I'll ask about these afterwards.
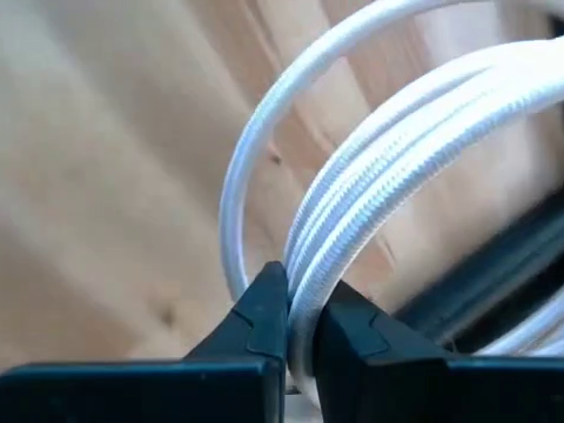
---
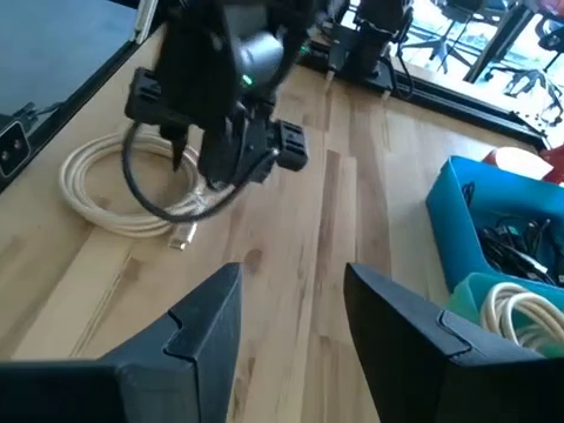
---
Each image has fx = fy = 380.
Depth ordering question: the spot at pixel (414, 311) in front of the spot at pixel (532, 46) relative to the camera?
Yes.
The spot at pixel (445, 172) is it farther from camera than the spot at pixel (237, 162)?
Yes.
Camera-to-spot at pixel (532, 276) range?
17.5 in.
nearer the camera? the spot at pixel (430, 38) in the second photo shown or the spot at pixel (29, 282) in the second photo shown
The spot at pixel (29, 282) in the second photo shown.
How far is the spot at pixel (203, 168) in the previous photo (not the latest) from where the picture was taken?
6.0 in.
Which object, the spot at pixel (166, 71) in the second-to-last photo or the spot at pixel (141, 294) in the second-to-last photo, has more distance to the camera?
The spot at pixel (141, 294) in the second-to-last photo.
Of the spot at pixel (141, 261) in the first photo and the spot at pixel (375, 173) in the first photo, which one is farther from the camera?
The spot at pixel (141, 261) in the first photo.
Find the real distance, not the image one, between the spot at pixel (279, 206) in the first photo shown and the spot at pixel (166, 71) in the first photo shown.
2.8 in.
